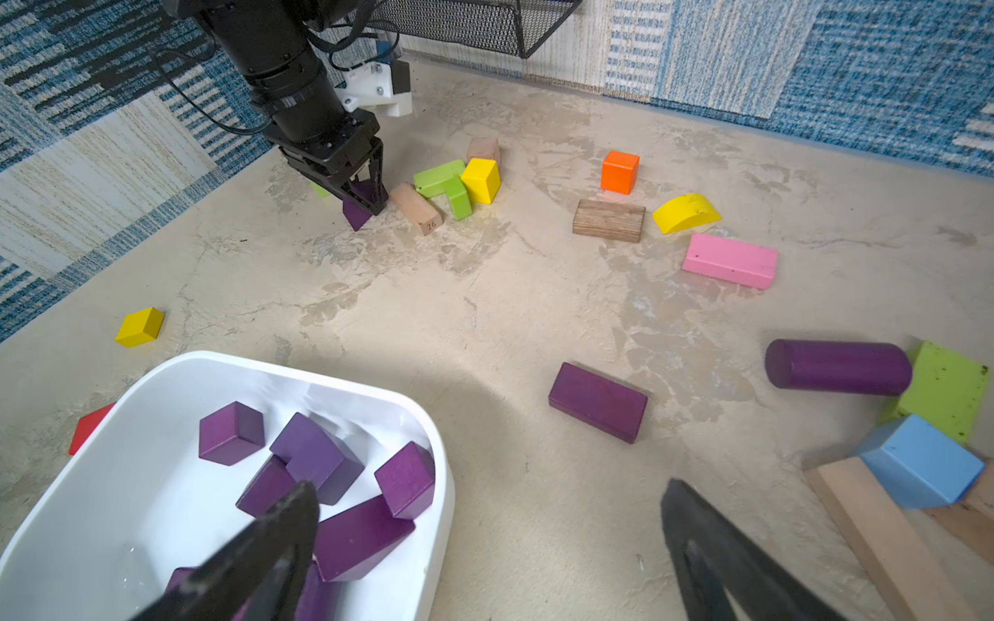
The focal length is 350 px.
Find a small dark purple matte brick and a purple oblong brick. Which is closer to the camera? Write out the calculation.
Small dark purple matte brick: pixel (356, 215), depth ≈ 38.2 cm
Purple oblong brick: pixel (597, 401), depth ≈ 23.4 cm
Compare the depths: 23.4 < 38.2
Answer: purple oblong brick
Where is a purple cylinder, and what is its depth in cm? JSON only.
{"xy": [838, 366], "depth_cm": 20.8}
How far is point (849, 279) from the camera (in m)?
0.263
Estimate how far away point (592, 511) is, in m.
0.215
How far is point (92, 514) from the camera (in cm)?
22.7
